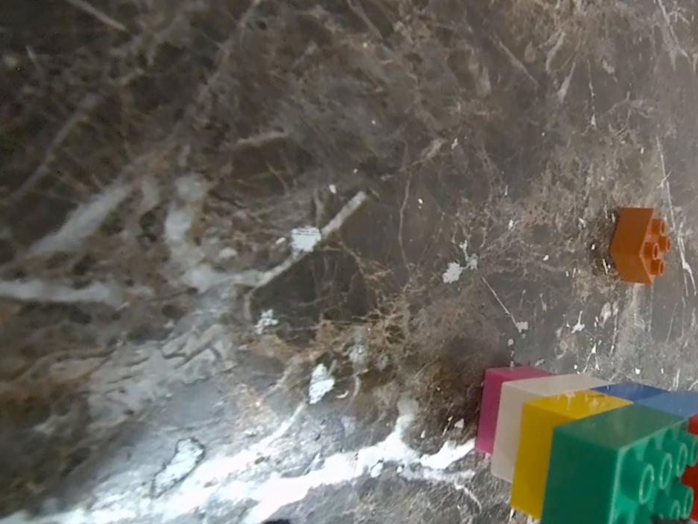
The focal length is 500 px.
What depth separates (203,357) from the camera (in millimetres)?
130

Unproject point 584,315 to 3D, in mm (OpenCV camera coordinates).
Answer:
(130, 28, 253)

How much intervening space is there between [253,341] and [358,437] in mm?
49

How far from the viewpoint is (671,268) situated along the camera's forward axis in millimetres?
342

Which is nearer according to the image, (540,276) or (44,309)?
(44,309)

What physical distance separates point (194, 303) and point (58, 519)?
4.6 cm

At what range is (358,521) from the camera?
16.4 centimetres

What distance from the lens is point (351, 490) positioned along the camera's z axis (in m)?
0.161

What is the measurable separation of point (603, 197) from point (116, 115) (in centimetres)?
23.3

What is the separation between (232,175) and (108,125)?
2.6 cm

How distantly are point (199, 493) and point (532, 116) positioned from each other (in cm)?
17.6

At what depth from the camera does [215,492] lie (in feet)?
0.441

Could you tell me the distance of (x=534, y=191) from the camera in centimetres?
21.2

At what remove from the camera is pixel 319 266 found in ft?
0.482

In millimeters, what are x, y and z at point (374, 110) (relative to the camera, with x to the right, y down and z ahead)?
(9, -43, 154)

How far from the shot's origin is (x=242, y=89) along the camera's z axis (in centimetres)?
13.0

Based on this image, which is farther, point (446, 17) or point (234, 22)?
point (446, 17)

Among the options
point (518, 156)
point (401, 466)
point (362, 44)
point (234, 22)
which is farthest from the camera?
point (518, 156)

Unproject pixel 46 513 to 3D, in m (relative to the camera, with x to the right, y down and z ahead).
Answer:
(-0.056, 0.046, 0.114)

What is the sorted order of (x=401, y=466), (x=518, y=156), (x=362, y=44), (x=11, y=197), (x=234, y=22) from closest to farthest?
(x=11, y=197)
(x=234, y=22)
(x=362, y=44)
(x=401, y=466)
(x=518, y=156)

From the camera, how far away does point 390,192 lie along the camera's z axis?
0.526 ft

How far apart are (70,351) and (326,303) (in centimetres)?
5.9

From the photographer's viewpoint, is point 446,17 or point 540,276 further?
point 540,276
